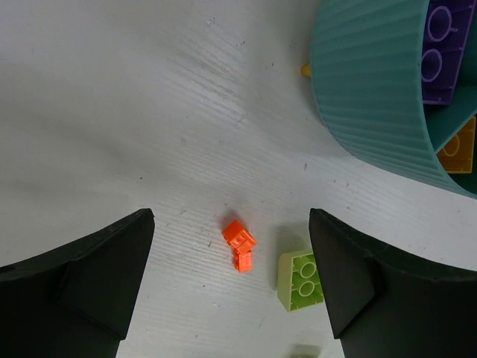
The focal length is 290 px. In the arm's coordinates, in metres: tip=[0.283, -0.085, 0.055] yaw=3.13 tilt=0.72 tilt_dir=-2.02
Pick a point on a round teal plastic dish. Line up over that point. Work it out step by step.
Round teal plastic dish: pixel (367, 44)
Where the gripper would land: (207, 192)
Offset right in the picture ≈ 0.050 m
Offset up in the picture ≈ 0.078 m
Picture right, in the arm's axes = (cos(yaw), sin(yaw)) = (cos(3.13), sin(3.13)) = (-1.000, 0.012)
Picture up, in the arm's axes = (-sin(yaw), cos(yaw)) = (-0.012, -1.000)
Move = offset right · picture right + offset up · picture up = 0.050 · (-1.000, 0.012) + 0.078 · (-0.012, -1.000) = (-0.051, -0.077) m
Target = tip + move = (0.283, -0.085) + (-0.051, -0.077) = (0.232, -0.162) m
Distance to move = √((-0.051)² + (-0.077)²) = 0.092 m
Lined up before the move (within 0.02 m)? 0.092 ≥ 0.02, so no
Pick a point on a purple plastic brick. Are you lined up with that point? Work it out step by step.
Purple plastic brick: pixel (449, 16)
Where the gripper would land: (207, 192)
Offset right in the picture ≈ 0.084 m
Offset up in the picture ≈ 0.088 m
Picture right, in the arm's axes = (cos(yaw), sin(yaw)) = (cos(3.13), sin(3.13)) = (-1.000, 0.012)
Picture up, in the arm's axes = (-sin(yaw), cos(yaw)) = (-0.012, -1.000)
Move = offset right · picture right + offset up · picture up = 0.084 · (-1.000, 0.012) + 0.088 · (-0.012, -1.000) = (-0.085, -0.087) m
Target = tip + move = (0.283, -0.085) + (-0.085, -0.087) = (0.198, -0.172) m
Distance to move = √((-0.085)² + (-0.087)²) = 0.122 m
Lined up (within 0.02 m)? 0.122 ≥ 0.02, so no
